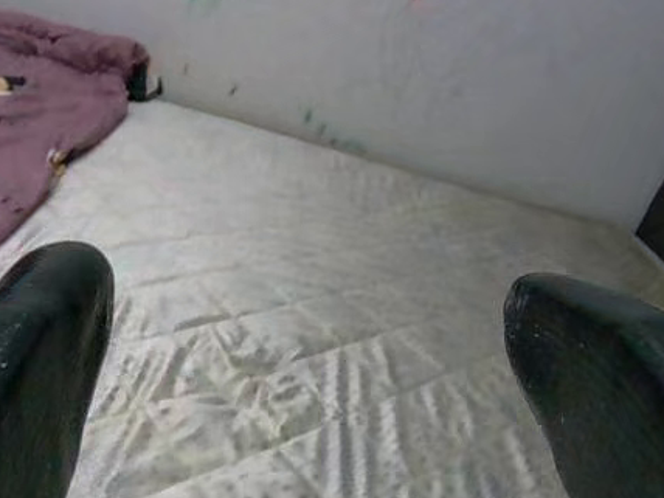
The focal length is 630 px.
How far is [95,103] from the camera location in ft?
3.98

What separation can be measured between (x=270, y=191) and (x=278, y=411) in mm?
586

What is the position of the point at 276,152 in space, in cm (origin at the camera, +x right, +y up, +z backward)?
(-12.3, 21.1, -137.5)

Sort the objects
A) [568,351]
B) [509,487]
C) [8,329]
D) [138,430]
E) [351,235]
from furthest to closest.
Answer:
[351,235], [509,487], [138,430], [568,351], [8,329]

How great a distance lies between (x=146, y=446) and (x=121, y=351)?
134mm

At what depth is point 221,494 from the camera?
54.5cm

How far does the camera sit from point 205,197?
1065 millimetres

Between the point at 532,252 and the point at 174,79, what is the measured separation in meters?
0.88

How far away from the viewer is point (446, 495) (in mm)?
633

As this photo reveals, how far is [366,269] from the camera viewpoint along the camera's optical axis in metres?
1.01

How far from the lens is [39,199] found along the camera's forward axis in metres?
0.87

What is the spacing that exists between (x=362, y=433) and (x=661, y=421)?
2.067 feet

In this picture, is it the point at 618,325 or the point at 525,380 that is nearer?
the point at 618,325

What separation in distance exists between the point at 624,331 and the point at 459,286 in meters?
1.00

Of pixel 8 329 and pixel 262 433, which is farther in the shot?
pixel 262 433

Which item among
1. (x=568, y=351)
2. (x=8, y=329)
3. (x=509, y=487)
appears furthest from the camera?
(x=509, y=487)

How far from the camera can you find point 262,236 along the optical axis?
3.283ft

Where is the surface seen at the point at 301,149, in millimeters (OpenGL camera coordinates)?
(-72, 226, -1435)

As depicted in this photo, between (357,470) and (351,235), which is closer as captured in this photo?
(357,470)

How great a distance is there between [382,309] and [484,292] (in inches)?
9.48

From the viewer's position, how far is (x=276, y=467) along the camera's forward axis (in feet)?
1.95

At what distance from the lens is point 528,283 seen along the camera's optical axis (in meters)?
0.10

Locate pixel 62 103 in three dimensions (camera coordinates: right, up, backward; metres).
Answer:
(-0.515, 0.279, -1.160)
